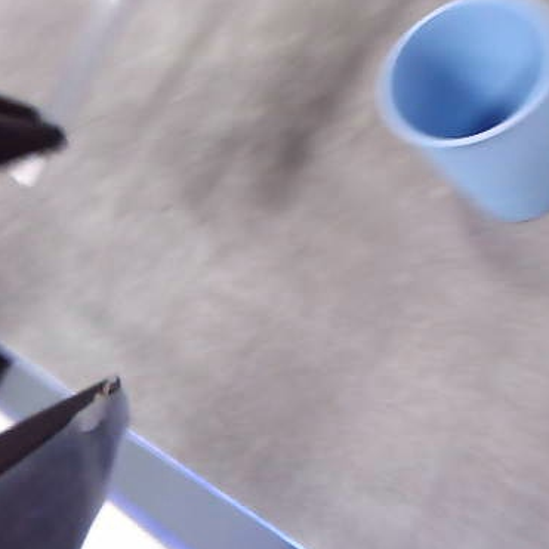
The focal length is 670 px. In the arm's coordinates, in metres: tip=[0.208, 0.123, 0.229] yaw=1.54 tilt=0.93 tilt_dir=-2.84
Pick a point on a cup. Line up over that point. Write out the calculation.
Cup: at (474, 92)
Spot straight below the gripper: (544, 531)
Error right in the image ≈ -0.003 m
Error up in the image ≈ 0.221 m
Image right, in the arm's axes = (cos(yaw), sin(yaw)) = (cos(1.54), sin(1.54)) = (0.031, 1.000)
Image up, in the arm's axes = (-sin(yaw), cos(yaw)) = (-1.000, 0.031)
Move = error right × image right + error up × image up = -0.003 × (0.031, 1.000) + 0.221 × (-1.000, 0.031) = (-0.221, 0.004) m
Goal = tip + move = (0.208, 0.123) + (-0.221, 0.004) = (-0.013, 0.127) m
Distance to move = √((-0.221)² + 0.004²) = 0.221 m
Lined up already (within 0.02 m)? 0.221 ≥ 0.02, so no
